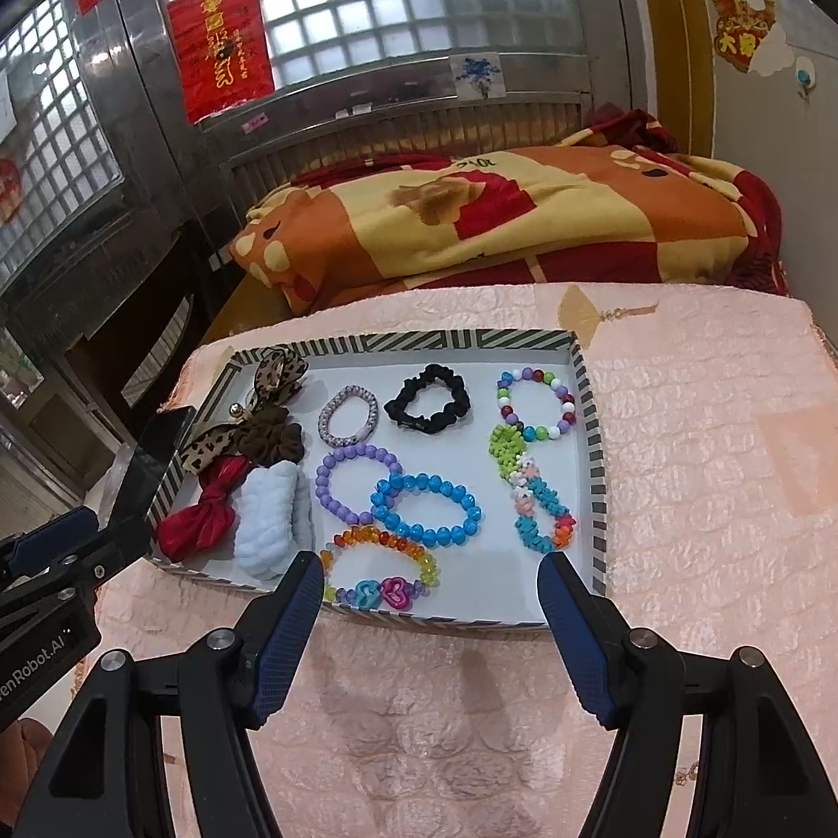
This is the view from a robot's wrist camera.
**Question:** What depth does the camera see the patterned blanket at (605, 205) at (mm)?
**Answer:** Approx. 296 millimeters

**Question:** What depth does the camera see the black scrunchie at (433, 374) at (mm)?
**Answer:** Approx. 316 millimeters

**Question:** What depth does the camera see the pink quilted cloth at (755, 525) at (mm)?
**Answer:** Approx. 206 millimeters

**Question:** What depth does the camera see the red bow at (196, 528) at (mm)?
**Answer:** Approx. 259 millimeters

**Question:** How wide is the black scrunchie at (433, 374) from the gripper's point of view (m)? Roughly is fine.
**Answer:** Approx. 0.06 meters

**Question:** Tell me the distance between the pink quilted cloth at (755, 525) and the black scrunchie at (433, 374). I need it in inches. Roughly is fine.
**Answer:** Approx. 11 inches

